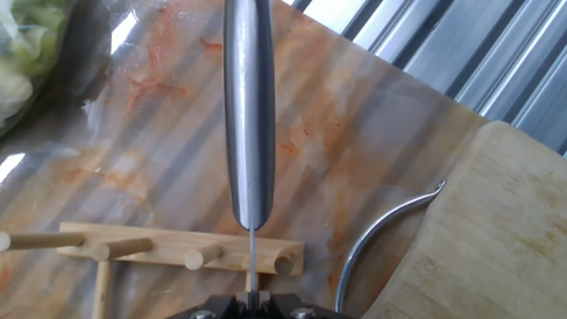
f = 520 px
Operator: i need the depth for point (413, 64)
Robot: 14.1 inches.
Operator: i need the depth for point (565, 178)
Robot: 12.9 inches.
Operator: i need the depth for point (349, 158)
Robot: 13.7 inches.
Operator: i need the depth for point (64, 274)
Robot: 13.4 inches.
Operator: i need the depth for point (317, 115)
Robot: 13.9 inches.
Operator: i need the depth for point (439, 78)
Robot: 14.0 inches.
